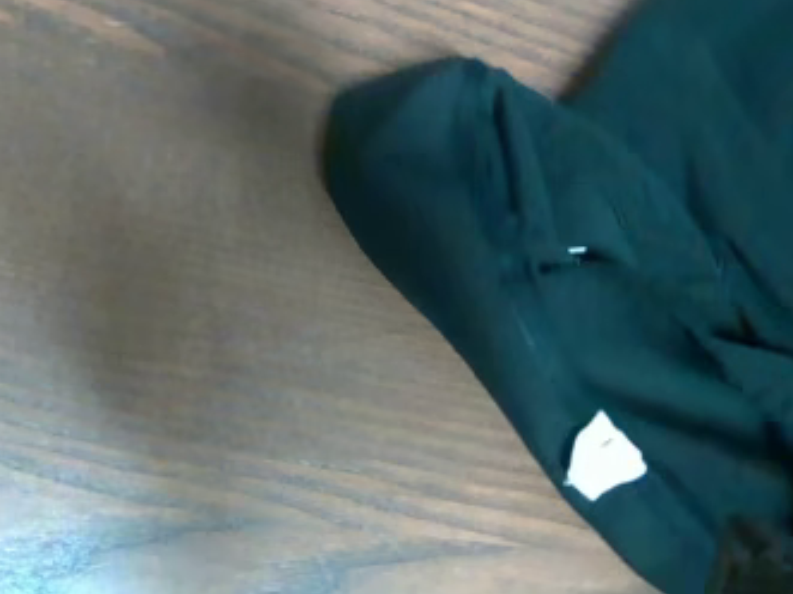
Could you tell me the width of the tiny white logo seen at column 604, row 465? 2.7 cm
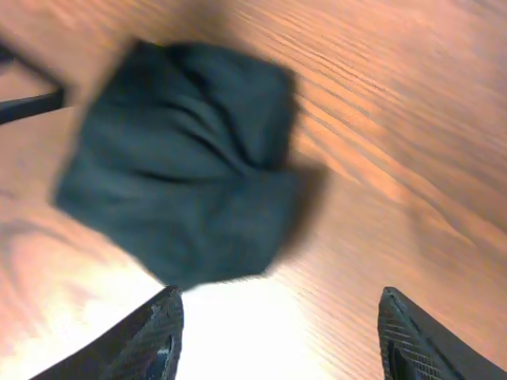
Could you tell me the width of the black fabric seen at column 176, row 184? 18.0 cm
